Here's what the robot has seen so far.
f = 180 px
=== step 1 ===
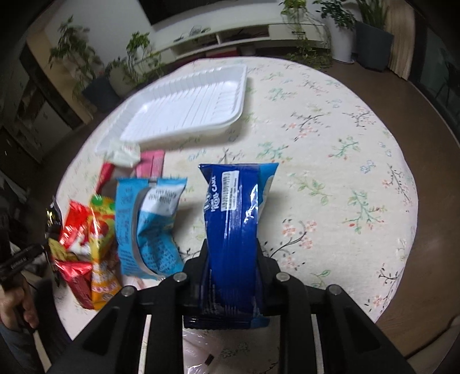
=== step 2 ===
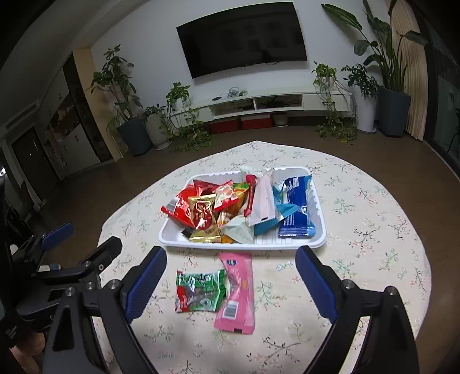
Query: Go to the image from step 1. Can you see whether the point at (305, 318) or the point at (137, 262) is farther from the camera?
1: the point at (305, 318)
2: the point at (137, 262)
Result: 2: the point at (137, 262)
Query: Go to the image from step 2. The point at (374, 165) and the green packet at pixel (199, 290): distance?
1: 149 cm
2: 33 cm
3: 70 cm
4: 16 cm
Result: 1: 149 cm
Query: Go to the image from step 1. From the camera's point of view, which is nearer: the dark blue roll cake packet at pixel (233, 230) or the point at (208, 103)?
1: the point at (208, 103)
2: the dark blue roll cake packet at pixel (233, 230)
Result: 2: the dark blue roll cake packet at pixel (233, 230)
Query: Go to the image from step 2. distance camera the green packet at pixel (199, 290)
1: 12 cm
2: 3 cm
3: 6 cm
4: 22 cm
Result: 4: 22 cm
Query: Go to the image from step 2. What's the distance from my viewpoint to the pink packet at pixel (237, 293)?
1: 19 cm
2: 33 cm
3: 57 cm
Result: 1: 19 cm
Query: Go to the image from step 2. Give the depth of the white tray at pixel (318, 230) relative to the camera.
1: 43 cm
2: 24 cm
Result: 2: 24 cm
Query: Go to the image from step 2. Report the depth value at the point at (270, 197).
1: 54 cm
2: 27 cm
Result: 2: 27 cm
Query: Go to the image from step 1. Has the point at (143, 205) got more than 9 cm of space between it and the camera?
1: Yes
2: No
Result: 1: Yes
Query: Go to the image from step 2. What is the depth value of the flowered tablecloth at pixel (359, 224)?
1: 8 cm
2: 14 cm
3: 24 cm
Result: 3: 24 cm
